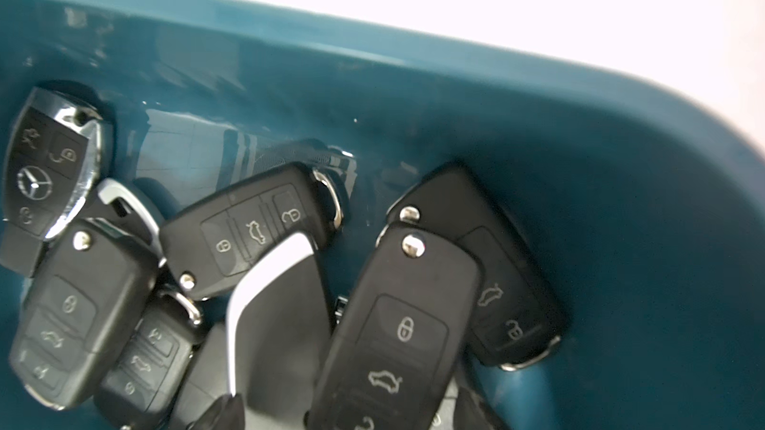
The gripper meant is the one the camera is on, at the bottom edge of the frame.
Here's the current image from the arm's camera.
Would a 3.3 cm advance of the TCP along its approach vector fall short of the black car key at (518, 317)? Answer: nope
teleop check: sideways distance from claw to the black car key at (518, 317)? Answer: right: 5.4 cm
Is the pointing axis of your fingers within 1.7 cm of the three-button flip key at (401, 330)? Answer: nope
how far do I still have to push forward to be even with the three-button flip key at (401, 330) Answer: about 0.6 cm
